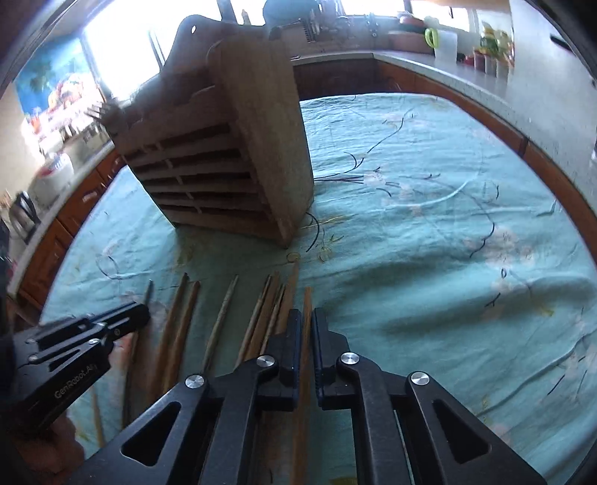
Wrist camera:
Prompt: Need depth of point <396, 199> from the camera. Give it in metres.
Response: It's about 0.169 meters away.

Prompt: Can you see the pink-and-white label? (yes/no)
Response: No.

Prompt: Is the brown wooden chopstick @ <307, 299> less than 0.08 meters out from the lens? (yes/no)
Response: No.

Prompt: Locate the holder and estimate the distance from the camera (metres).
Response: <224, 160>, 0.114 meters

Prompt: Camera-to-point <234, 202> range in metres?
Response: I'd estimate 0.143 meters.

